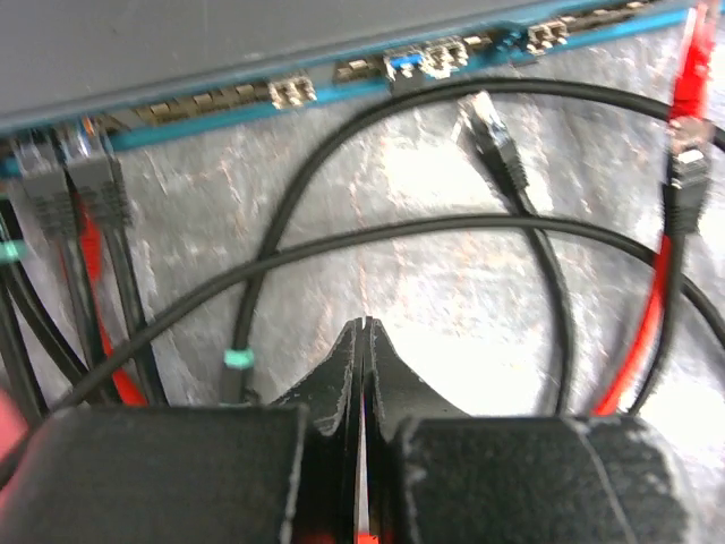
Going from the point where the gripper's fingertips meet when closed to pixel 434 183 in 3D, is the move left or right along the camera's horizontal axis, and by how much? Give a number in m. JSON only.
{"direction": "right", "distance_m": 0.029}

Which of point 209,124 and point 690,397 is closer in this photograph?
point 209,124

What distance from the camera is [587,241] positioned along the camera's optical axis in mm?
198

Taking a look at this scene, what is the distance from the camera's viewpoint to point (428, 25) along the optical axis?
13.7cm

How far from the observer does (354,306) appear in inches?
7.27

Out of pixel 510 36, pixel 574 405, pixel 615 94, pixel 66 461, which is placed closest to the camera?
pixel 66 461

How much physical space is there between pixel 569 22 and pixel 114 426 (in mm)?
184

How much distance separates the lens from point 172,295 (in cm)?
17.4

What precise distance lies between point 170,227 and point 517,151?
0.140 meters

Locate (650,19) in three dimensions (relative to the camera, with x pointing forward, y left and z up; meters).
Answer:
(0.184, -0.118, 0.106)

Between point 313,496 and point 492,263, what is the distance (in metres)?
0.159

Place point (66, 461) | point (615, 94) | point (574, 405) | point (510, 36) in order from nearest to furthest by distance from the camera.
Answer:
point (66, 461), point (510, 36), point (615, 94), point (574, 405)

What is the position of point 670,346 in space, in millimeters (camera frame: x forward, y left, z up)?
(190, -131, -31)

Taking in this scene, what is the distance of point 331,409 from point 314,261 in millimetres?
109

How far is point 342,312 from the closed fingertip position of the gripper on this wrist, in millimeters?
36

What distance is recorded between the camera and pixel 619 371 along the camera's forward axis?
205 mm

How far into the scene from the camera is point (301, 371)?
0.184 m

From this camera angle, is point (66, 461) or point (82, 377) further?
point (82, 377)

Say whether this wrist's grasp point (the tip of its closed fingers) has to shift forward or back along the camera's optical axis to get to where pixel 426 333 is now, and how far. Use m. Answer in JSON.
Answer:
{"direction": "forward", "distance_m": 0.041}

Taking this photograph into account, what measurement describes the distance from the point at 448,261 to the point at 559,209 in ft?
0.182

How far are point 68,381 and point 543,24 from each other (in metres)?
0.217

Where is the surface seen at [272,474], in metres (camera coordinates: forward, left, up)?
(0.031, 0.007, -0.014)

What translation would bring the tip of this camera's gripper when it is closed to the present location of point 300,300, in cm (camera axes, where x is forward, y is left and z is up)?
(3.2, 2.6, 0.8)

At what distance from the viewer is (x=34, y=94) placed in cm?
12.4

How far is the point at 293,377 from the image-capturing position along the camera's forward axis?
183mm

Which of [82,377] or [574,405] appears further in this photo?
[574,405]

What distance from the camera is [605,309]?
0.661 feet
